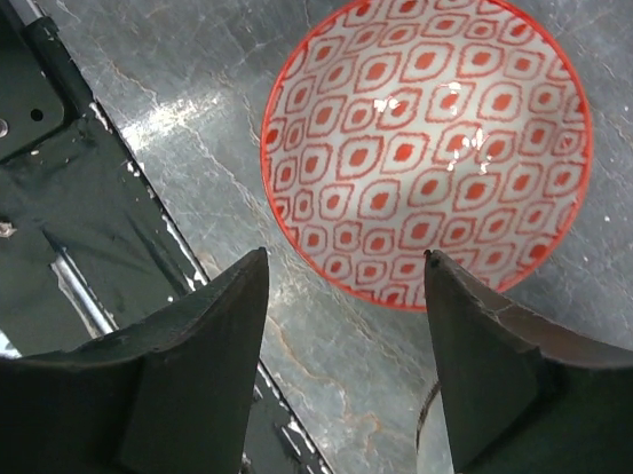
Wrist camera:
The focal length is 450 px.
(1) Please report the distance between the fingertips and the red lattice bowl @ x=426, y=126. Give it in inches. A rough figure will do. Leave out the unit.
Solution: 3
